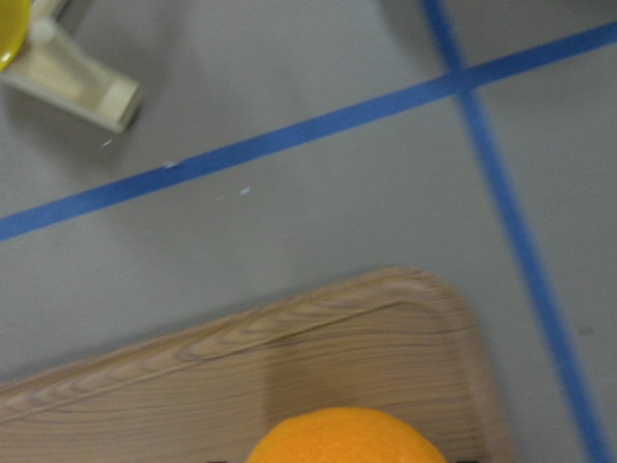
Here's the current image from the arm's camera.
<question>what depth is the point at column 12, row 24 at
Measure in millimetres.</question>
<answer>From the lens, the point at column 12, row 24 is about 167 mm away.</answer>
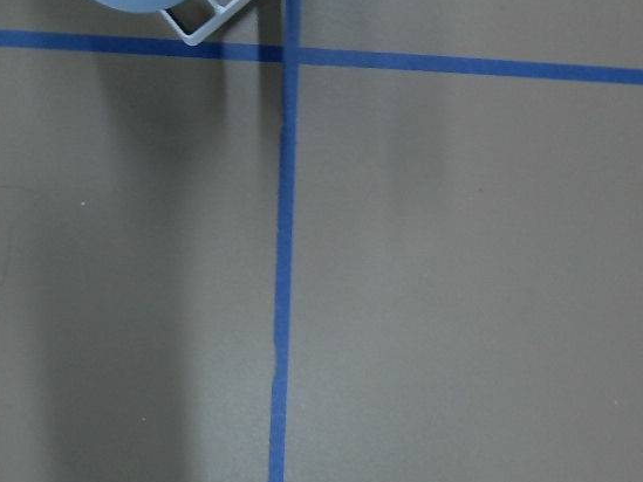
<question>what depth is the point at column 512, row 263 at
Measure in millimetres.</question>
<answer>From the lens, the point at column 512, row 263 is about 359 mm away.</answer>
